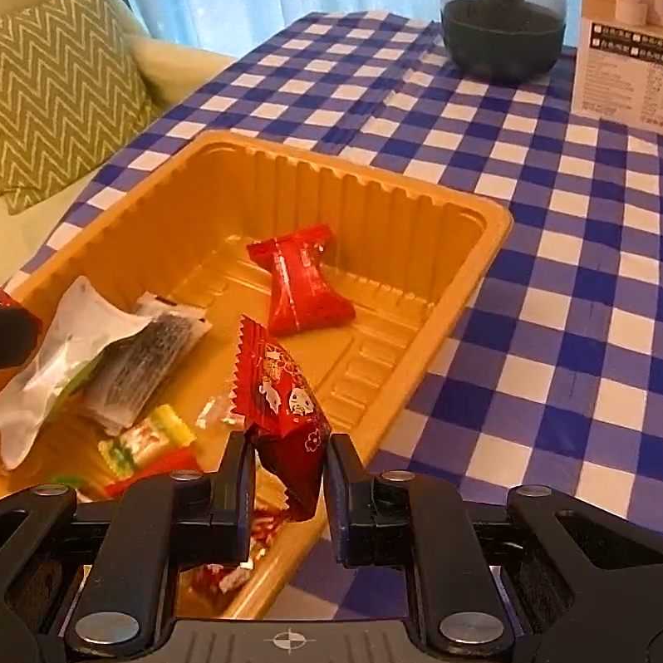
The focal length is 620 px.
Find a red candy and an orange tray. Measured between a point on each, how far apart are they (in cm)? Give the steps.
Red candy: at (306, 300), depth: about 34.5 cm
Orange tray: at (412, 248), depth: about 35.3 cm
Difference across the image: about 6.8 cm
Depth difference = 35.3 - 34.5 = 0.8 cm
Distance = sqrt(difference across the image^2 + depth difference^2) = sqrt(6.8^2 + 0.8^2) = 6.8 cm
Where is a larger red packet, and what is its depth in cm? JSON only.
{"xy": [287, 428], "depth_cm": 13.1}
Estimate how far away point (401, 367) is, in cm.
25.3
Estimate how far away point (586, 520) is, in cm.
7.8
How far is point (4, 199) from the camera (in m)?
1.132
